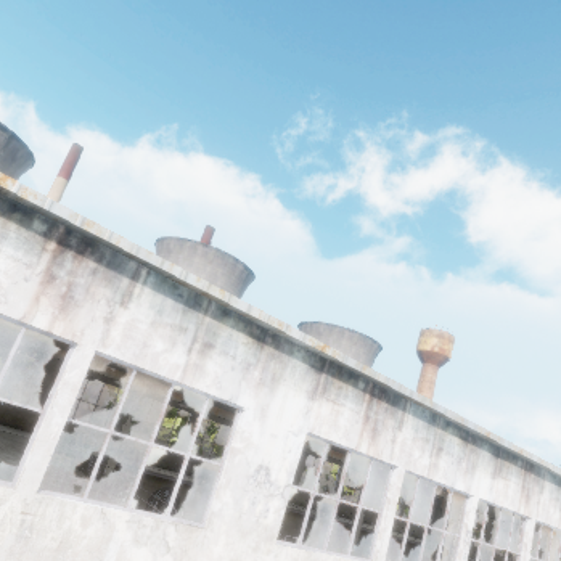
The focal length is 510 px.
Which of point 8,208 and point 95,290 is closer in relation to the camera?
point 8,208

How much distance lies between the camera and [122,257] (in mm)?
9882

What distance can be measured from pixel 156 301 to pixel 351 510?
34443 millimetres

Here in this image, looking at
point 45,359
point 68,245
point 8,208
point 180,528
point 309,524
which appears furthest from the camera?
point 309,524

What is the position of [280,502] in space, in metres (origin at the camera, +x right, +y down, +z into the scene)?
(-0.03, 5.23, 11.95)

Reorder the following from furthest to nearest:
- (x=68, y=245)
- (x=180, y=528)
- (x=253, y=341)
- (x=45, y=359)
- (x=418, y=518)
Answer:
1. (x=418, y=518)
2. (x=45, y=359)
3. (x=253, y=341)
4. (x=180, y=528)
5. (x=68, y=245)

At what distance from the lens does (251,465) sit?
37.7 ft

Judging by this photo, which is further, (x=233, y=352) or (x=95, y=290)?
(x=233, y=352)

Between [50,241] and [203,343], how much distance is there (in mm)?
3706

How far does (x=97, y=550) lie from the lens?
920cm

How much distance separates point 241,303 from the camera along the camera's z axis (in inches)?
436

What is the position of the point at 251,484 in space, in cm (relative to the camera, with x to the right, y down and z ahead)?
(-68, 463, 1147)

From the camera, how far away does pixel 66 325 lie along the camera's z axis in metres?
9.12

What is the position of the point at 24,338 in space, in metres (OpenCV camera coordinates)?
(-11.56, 2.66, 22.52)

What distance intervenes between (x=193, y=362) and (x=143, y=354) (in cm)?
115

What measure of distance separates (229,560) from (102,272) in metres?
6.76

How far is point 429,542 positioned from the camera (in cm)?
4355

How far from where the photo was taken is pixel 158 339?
1024 cm

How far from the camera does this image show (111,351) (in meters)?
9.62

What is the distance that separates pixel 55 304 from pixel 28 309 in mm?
469

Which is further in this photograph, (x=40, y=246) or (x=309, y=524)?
(x=309, y=524)

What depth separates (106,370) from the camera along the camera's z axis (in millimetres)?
24816

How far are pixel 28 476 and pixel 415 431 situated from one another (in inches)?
423
